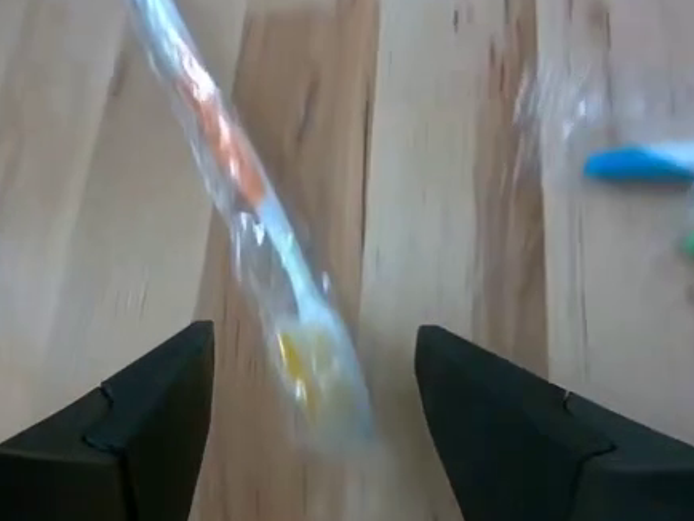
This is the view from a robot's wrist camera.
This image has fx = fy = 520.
To line the gripper up with the toothbrush at pixel (680, 160), it needs to move 3.5 in to the right.
In the gripper's forward direction, the gap from the tips to the toothbrush at pixel (680, 160) measures 1.2 in.
In the gripper's frame, the toothbrush at pixel (680, 160) sits relative to its pointing line, up or down, at 1.5 in up.
